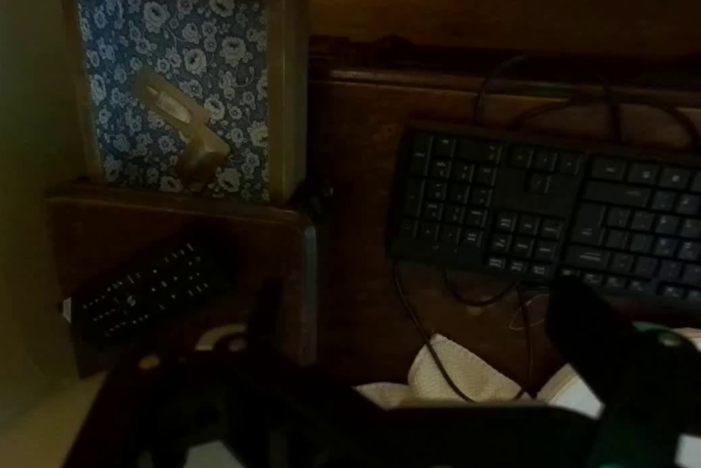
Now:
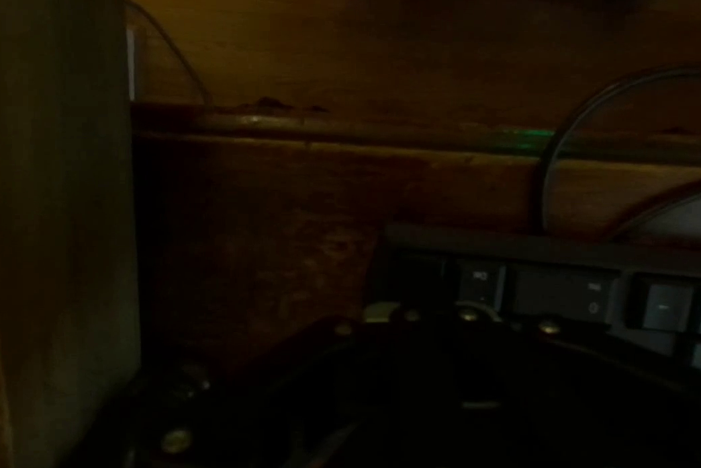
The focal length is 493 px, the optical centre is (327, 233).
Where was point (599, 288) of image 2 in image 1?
[494, 148]
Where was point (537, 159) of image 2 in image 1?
[475, 93]
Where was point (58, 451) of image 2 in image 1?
[287, 195]
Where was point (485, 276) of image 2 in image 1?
[447, 141]
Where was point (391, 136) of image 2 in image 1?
[413, 81]
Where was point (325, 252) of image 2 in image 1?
[383, 133]
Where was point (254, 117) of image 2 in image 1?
[354, 72]
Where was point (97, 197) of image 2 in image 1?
[297, 107]
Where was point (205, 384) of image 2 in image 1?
[330, 191]
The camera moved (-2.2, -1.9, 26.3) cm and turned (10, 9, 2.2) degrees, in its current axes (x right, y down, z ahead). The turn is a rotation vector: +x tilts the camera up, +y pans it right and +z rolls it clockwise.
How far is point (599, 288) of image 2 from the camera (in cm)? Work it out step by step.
Same point in image 1: (494, 148)
Lens distortion: small
With the camera's turn undone = (494, 148) rotated by (-10, -9, -2.2) degrees = (408, 232)
Parallax in x = 408 - 599 = -191 px
Pixels from centre = 408 - 327 = 81 px
Depth = (focal length * move right - pixels from centre * move ahead) / parallax = (493 * (-2.2) - 81 * 26.3) / (-191) = (-1084.6 - 2130.3) / (-191) = -3214.9 / (-191) = 16.8 cm
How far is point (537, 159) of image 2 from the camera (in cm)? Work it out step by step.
Same point in image 1: (475, 93)
Lens distortion: small
With the camera's turn undone = (475, 93) rotated by (-10, -9, -2.2) degrees = (387, 182)
Parallax in x = 387 - 537 = -150 px
Pixels from centre = 387 - 327 = 60 px
Depth = (focal length * move right - pixels from centre * move ahead) / parallax = (493 * (-2.2) - 60 * 26.3) / (-150) = (-1084.6 - 1578) / (-150) = -2662.6 / (-150) = 17.8 cm
